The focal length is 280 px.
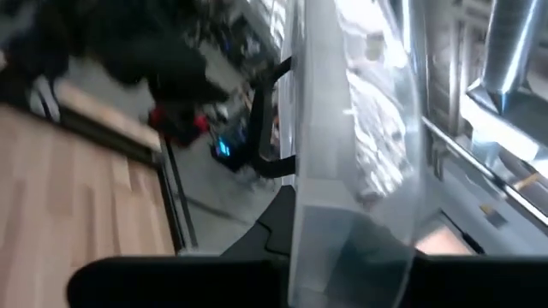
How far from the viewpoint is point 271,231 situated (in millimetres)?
67

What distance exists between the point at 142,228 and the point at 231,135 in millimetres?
3324

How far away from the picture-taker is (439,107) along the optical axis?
2335 mm

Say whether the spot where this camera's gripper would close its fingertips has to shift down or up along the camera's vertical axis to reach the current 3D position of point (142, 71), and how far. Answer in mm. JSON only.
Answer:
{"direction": "up", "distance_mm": 79}

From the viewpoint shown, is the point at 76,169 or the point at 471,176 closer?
the point at 76,169

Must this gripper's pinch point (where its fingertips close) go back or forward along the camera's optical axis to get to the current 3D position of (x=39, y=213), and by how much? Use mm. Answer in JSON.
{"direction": "forward", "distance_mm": 335}

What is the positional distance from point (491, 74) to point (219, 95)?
205.0 cm

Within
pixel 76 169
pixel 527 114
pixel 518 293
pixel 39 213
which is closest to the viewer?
pixel 518 293

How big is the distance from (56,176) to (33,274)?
0.635 ft

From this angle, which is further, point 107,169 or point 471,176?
point 471,176

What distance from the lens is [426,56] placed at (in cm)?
229.2

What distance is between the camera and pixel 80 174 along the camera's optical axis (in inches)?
22.07

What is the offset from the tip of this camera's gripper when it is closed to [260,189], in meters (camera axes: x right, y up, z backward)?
(-0.206, -0.529, -4.099)

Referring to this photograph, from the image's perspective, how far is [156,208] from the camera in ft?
2.284

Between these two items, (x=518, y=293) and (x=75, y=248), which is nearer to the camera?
(x=518, y=293)

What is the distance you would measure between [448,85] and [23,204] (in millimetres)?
2613

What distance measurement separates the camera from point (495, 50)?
1591mm

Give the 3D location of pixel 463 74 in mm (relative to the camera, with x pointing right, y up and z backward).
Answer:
(1462, 603, -2122)

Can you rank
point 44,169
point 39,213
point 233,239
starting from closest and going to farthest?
point 39,213 < point 44,169 < point 233,239

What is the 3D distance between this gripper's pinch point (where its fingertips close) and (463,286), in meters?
0.076

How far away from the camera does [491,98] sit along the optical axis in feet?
5.866

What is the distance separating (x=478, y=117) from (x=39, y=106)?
223.1 centimetres

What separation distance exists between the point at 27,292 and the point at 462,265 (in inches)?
20.10

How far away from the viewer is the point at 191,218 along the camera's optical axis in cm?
230.1

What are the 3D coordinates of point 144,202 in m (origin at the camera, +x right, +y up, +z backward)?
(-0.313, -0.119, -0.671)

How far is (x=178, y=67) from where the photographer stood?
0.670 ft

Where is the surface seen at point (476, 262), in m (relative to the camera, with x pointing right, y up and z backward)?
(0.026, -0.014, -0.035)
